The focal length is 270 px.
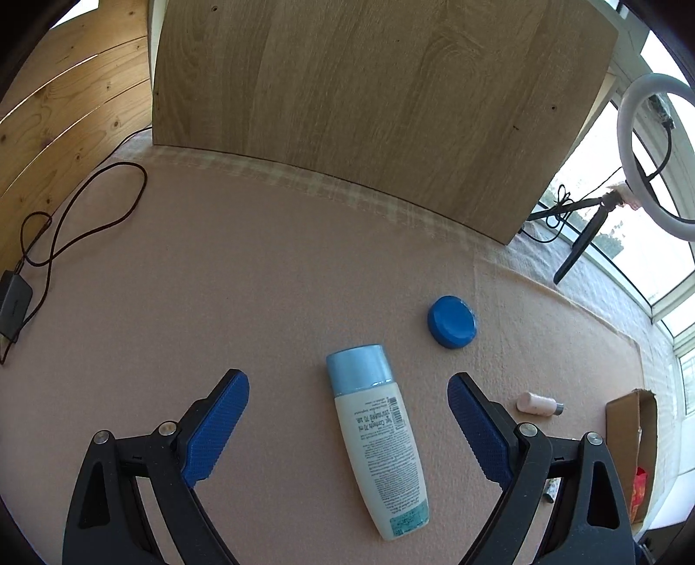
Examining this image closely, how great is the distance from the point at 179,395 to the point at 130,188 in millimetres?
260

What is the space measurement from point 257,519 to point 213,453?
110 millimetres

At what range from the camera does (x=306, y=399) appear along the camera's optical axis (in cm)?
17.7

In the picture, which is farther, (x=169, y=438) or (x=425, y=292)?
(x=425, y=292)

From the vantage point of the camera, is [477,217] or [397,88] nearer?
[397,88]

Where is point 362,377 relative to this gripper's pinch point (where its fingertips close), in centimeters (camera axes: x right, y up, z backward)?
(0.8, -1.6, -3.5)

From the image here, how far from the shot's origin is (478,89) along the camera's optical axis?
19.8 cm

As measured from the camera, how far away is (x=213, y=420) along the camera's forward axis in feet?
0.251

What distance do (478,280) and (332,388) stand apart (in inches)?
8.20

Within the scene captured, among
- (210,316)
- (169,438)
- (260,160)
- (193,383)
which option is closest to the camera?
(169,438)

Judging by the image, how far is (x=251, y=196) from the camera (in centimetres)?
26.1

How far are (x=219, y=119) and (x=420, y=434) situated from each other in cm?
40.3

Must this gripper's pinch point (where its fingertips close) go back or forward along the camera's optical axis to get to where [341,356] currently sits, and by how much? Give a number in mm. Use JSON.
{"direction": "forward", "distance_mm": 42}

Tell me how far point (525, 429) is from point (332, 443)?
13.5 centimetres

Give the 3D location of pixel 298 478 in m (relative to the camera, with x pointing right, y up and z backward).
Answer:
(-0.034, -0.121, -0.147)

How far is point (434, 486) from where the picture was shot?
0.162 metres

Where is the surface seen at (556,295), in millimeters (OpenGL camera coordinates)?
(311, 2, -315)

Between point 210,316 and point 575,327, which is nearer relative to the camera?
point 210,316

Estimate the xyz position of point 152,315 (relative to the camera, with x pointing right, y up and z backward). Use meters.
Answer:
(-0.159, -0.015, -0.173)

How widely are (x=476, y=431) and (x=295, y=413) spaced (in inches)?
5.01

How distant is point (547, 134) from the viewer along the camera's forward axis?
0.209 meters

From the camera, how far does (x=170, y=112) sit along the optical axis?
240mm

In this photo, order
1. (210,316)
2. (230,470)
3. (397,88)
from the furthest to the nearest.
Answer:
(397,88)
(210,316)
(230,470)

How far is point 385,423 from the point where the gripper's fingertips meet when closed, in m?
0.055

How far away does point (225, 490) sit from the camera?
130mm

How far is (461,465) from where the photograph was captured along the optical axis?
0.174 metres

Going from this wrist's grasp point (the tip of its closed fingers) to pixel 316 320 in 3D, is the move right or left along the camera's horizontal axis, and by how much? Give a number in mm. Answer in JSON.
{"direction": "left", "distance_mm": 25}
